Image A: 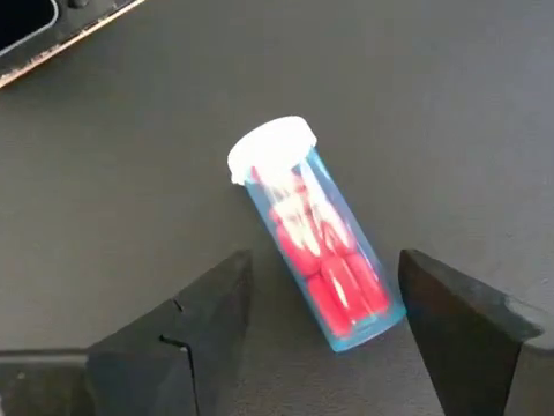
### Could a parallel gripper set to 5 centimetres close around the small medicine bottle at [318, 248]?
yes

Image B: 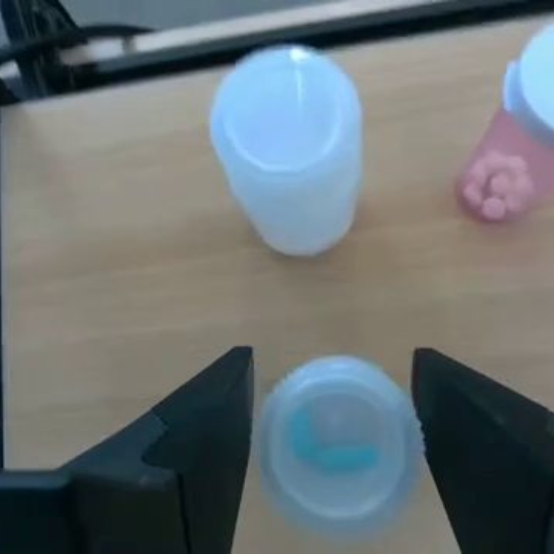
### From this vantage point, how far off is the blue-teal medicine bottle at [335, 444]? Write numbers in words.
nine centimetres

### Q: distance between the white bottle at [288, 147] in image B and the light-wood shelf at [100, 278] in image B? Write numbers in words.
nine centimetres

